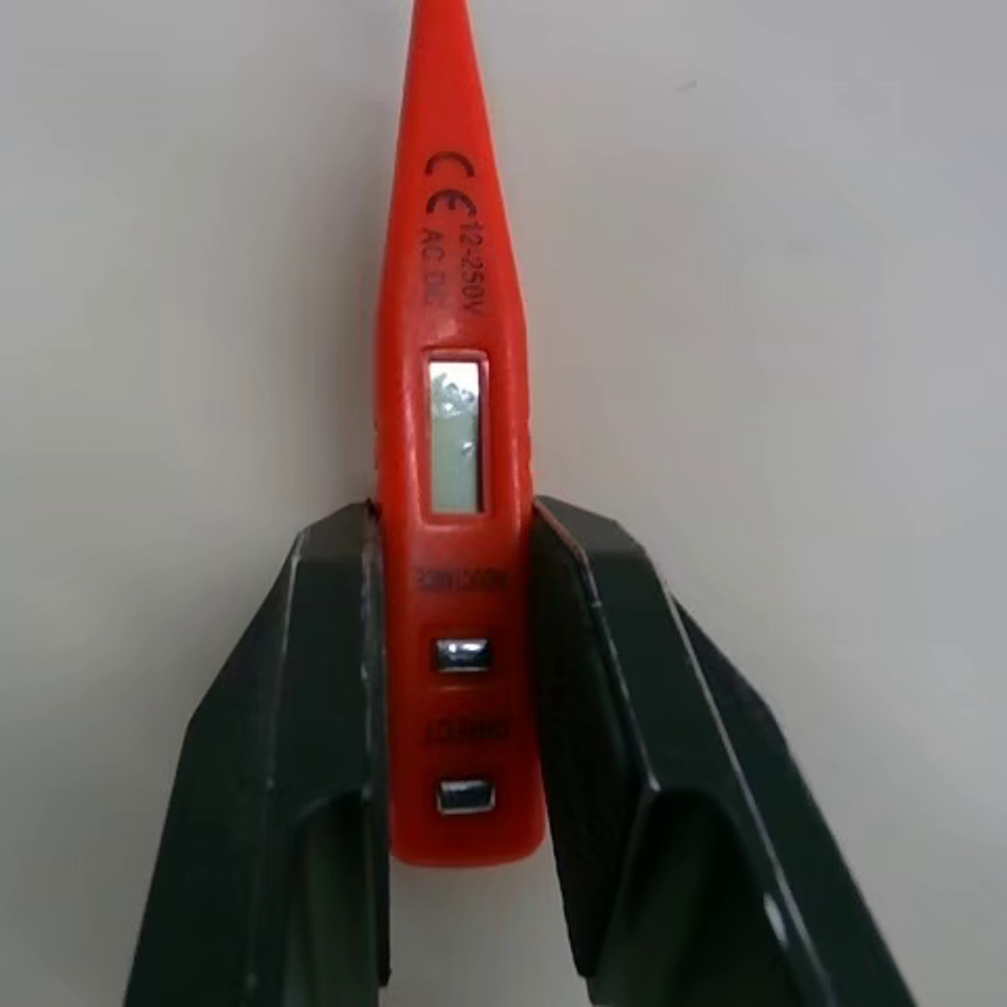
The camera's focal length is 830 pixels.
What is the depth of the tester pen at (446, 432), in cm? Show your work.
Real span ≈ 1.6 cm
Endpoints: (376, 435), (526, 429)
Span in pixels = √((526 − 376)² + (435 − 429)²) = 150 px
Depth = focal length × real span / span in pixels = 830 × 1.6 / 150 = 8.9 cm
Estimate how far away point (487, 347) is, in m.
0.09
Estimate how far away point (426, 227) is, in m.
0.09
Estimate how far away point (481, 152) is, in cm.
9.2
